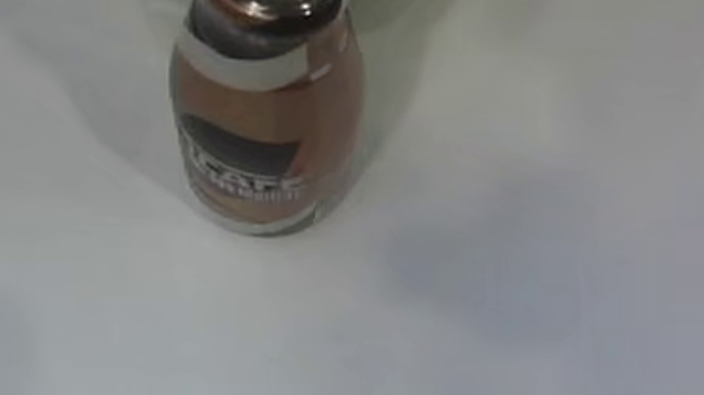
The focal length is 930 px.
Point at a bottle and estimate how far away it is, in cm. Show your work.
Pixel: (268, 80)
Opposite edges: (170, 68), (363, 68)
Apparent size = 363 - 170 = 193 px
Real size ~ 5.3 cm
Distance = focal length * real size / apparent size = 930 * 5.3 / 193 = 25.5 cm
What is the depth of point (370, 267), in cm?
35.0
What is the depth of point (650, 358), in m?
0.363
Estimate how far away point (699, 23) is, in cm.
39.9
